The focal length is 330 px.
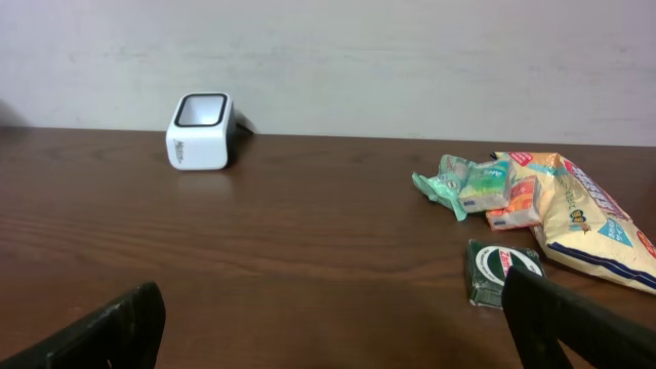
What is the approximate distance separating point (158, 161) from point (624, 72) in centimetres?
76.4

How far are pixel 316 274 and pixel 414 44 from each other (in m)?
0.401

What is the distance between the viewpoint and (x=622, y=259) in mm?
293

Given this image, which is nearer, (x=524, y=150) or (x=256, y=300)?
(x=256, y=300)

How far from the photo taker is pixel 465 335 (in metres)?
0.271

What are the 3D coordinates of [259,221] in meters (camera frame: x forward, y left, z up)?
(0.401, 0.079, -0.047)

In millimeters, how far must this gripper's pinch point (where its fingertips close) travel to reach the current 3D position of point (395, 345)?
202

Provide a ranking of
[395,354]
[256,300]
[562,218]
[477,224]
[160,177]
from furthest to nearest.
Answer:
[160,177] > [477,224] > [562,218] > [256,300] > [395,354]

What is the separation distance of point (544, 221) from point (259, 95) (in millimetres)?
469

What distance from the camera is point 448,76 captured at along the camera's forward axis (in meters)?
0.552

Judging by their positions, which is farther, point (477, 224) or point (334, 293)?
point (477, 224)

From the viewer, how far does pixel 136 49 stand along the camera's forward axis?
0.572 metres

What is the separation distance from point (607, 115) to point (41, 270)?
830 mm

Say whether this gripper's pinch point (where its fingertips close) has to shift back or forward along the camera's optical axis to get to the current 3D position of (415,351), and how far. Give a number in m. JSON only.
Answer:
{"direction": "forward", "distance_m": 0.165}

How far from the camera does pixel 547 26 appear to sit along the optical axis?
50.3 cm

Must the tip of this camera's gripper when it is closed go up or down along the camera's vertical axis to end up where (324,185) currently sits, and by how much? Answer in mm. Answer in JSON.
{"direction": "up", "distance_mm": 32}

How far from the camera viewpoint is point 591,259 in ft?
0.976

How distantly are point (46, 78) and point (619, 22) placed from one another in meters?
0.969

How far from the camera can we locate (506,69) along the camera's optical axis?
1.769ft

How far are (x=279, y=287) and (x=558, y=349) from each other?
0.890 ft

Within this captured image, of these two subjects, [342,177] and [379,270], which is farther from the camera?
[342,177]

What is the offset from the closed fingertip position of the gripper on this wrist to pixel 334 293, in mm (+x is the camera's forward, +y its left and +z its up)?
(213, -9, -68)

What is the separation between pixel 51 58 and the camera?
59.4 cm

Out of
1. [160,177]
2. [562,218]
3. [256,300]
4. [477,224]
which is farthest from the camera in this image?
[160,177]

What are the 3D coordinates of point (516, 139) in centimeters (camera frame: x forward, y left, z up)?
(60.0, -34.7, 7.8)

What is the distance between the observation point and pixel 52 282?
0.318 m

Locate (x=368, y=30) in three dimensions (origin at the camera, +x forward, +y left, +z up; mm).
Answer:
(525, -69, 242)
